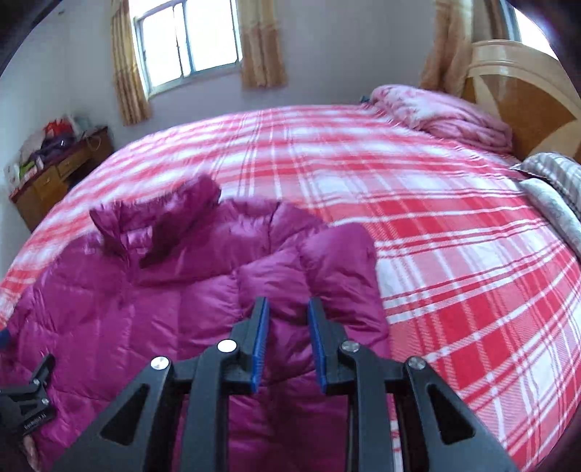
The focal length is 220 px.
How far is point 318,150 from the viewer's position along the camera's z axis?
1.517 ft

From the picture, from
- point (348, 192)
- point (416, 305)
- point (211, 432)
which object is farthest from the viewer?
point (348, 192)

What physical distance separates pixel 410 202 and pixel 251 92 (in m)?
1.849

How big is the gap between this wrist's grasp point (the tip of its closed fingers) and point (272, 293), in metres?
0.024

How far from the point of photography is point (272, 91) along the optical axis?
155.5 centimetres

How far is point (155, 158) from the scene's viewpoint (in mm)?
633

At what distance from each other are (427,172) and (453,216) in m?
0.149

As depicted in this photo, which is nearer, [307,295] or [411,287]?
[307,295]

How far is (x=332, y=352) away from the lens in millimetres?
78

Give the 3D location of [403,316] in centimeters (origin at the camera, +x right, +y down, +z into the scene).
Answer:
(10.5, 5.9, 16.9)

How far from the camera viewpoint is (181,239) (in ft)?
0.698

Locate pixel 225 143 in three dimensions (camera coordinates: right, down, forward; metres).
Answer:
(-0.172, -0.308, 0.595)

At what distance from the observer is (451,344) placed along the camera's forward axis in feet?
0.457

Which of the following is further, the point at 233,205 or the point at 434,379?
the point at 233,205

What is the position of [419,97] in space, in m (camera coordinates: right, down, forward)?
(0.507, -0.562, 0.573)

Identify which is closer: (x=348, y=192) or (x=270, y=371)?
(x=270, y=371)

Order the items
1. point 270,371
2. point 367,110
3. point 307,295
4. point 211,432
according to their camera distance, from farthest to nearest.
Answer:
point 367,110 → point 307,295 → point 270,371 → point 211,432

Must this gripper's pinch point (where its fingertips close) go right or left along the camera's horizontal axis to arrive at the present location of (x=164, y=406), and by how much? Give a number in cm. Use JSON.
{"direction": "left", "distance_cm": 3.9}

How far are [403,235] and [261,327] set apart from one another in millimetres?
219

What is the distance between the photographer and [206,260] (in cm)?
19.4

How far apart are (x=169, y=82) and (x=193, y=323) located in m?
2.327

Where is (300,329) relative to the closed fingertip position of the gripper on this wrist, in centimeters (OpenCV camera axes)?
(0.9, 1.4, 0.4)

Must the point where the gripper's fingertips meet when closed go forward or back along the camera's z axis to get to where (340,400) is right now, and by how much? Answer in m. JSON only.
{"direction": "back", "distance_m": 0.029}

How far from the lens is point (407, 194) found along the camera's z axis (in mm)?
309

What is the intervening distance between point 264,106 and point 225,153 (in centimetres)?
149.9

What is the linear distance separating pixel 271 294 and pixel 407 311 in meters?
0.123

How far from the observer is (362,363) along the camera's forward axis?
0.068 m
